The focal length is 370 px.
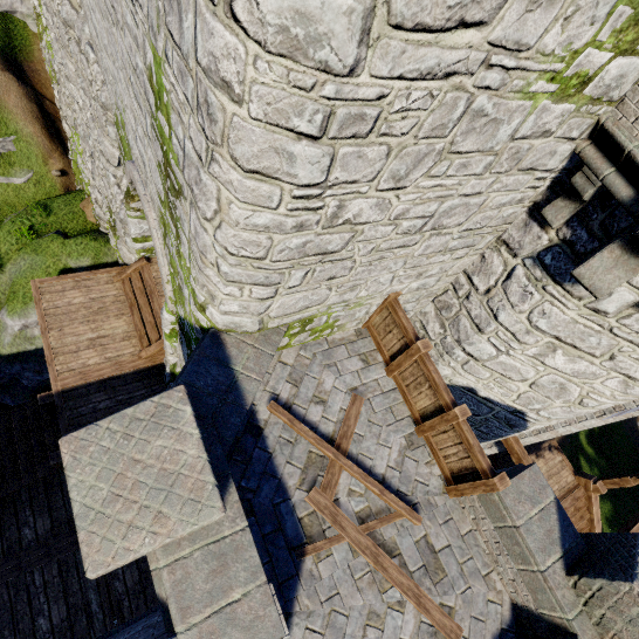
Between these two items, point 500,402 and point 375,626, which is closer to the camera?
point 375,626

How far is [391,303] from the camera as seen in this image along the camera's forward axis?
21.5 ft

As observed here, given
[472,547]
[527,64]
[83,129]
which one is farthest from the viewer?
[83,129]

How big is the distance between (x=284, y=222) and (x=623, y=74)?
3618 millimetres

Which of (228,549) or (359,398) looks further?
(359,398)

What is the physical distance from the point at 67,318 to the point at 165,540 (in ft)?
27.4

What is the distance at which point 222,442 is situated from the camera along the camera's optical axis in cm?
462

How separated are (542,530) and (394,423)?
2.61m

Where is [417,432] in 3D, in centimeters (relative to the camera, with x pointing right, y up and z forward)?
(176, -205, 663)

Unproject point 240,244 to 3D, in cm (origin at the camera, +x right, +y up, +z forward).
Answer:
(-79, 74, 378)

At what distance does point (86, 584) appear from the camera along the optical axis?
8713 mm

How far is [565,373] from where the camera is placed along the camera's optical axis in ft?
22.3

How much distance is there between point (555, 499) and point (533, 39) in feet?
19.6

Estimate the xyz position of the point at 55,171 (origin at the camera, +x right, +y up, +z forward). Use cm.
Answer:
(-817, 454, 1187)

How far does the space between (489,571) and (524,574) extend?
2.20ft

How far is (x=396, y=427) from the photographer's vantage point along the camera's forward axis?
21.6 feet

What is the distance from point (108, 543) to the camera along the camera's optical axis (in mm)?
3338

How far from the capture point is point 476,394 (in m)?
8.28

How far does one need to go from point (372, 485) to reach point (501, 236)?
4.53 meters

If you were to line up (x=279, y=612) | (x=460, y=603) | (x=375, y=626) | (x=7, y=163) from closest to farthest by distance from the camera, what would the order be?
(x=279, y=612)
(x=375, y=626)
(x=460, y=603)
(x=7, y=163)

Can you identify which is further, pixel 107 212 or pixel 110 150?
pixel 107 212

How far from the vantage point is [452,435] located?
19.7ft

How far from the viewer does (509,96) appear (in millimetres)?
3331
